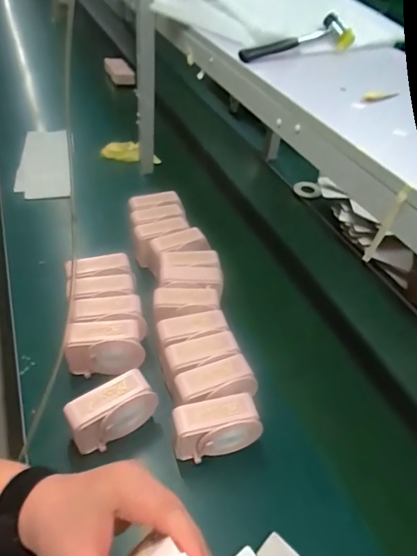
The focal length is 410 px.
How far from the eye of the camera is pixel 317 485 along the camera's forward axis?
0.666 metres

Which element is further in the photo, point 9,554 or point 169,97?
point 169,97

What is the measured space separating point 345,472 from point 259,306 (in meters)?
1.113

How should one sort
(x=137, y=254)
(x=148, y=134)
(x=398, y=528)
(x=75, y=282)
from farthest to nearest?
(x=148, y=134), (x=137, y=254), (x=75, y=282), (x=398, y=528)

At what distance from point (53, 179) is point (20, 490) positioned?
97.3cm

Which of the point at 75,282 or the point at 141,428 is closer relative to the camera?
the point at 141,428

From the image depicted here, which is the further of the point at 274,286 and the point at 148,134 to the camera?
the point at 274,286

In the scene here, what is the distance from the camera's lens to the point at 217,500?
0.666 m

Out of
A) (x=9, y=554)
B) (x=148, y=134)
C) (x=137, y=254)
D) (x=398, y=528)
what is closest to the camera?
(x=9, y=554)

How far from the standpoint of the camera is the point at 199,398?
619 mm

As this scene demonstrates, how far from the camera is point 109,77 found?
168.9 centimetres

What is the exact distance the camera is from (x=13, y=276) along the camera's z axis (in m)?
1.171

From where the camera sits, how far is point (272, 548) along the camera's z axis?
1.783 feet

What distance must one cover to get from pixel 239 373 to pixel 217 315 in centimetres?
12.1

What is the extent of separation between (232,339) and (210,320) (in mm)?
52

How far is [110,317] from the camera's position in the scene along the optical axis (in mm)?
711

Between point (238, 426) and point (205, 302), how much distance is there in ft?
0.799

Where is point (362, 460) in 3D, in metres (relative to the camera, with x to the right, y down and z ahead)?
(0.253, 0.299, 0.666)

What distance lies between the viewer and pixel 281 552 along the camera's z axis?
53.6cm

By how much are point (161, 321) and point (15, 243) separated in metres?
0.661

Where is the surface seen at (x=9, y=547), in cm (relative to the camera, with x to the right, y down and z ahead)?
(-14.5, 19.6, 29.6)

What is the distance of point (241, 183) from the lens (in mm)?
1566

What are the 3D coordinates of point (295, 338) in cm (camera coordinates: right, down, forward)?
(37.8, 26.5, 176.6)
